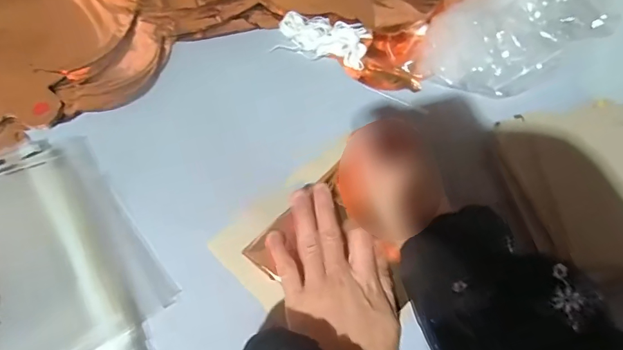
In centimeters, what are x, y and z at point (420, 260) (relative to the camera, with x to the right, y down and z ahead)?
(9.4, 7.4, 35.8)

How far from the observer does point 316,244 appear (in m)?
0.337

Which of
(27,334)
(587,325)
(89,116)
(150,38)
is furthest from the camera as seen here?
(150,38)

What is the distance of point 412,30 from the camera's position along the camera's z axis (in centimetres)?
52.1

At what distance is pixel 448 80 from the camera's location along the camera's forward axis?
472 millimetres

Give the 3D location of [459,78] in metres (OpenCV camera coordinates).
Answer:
(0.165, -0.107, 0.465)

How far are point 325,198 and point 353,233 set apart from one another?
46mm

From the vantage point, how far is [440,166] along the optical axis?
411mm

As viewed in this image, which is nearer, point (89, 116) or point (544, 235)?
point (544, 235)

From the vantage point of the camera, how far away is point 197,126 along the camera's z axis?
448 mm

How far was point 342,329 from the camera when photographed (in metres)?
0.290

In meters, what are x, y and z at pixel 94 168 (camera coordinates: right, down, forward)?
(-0.209, -0.006, 0.391)

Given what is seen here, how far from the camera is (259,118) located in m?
0.469

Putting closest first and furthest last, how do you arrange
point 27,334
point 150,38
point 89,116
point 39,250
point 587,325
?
1. point 587,325
2. point 27,334
3. point 39,250
4. point 89,116
5. point 150,38

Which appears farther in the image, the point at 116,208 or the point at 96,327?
the point at 116,208

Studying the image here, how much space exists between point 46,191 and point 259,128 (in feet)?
0.711

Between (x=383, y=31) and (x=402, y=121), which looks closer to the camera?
(x=402, y=121)

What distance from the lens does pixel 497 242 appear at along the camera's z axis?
1.086ft

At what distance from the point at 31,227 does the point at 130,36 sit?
0.242 meters

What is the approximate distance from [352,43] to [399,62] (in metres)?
0.063

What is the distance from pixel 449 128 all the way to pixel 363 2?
20.2 cm

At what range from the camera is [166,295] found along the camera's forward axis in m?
0.349

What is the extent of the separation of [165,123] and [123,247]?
0.472 feet
